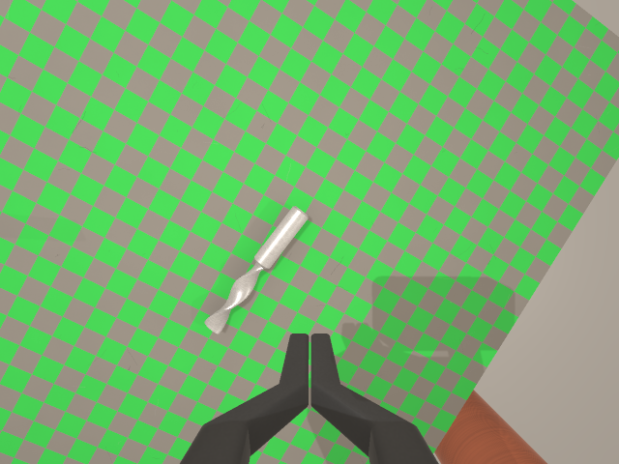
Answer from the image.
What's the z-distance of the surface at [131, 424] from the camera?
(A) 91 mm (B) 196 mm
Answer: (B) 196 mm
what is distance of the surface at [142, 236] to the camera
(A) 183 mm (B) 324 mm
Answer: (A) 183 mm
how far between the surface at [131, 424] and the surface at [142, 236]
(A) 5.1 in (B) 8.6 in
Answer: (A) 5.1 in
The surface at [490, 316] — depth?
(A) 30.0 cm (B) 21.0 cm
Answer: (B) 21.0 cm
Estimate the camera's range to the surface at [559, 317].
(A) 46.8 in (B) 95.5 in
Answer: (A) 46.8 in
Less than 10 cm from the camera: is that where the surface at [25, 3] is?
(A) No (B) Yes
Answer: (A) No
